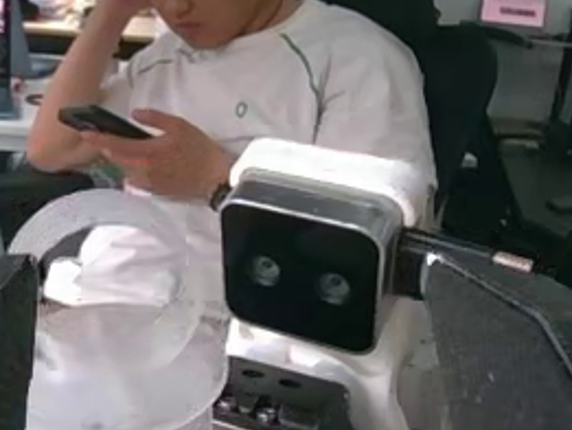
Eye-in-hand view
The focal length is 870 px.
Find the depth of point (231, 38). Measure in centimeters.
Point (231, 38) sits about 110.7 cm away.
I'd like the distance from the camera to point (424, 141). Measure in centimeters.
That's 108.9 cm.
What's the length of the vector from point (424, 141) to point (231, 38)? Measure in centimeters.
About 26.9 cm apart.
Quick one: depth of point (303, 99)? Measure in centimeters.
I'd estimate 109.4 cm.
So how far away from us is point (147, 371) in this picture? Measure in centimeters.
Point (147, 371) sits about 15.4 cm away.
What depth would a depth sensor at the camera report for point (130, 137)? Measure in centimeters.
Approximately 88.8 cm.
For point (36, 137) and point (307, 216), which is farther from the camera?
Point (36, 137) sits farther back.
